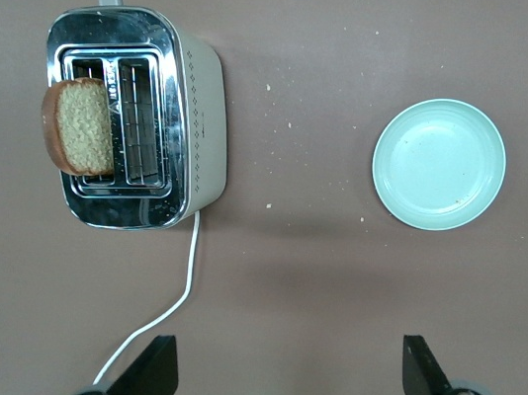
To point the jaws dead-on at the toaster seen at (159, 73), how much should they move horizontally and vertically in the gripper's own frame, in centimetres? 16.1 centimetres to the left and 17.6 centimetres up.
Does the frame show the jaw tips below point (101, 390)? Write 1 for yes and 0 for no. 0.
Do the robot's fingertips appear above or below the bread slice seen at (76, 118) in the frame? Below.
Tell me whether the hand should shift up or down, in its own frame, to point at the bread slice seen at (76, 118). Up.
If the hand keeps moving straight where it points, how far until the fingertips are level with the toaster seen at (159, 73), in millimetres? 268 millimetres.
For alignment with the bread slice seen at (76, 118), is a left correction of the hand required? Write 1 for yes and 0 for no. 1
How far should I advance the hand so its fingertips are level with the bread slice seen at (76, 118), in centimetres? 25.2 centimetres.
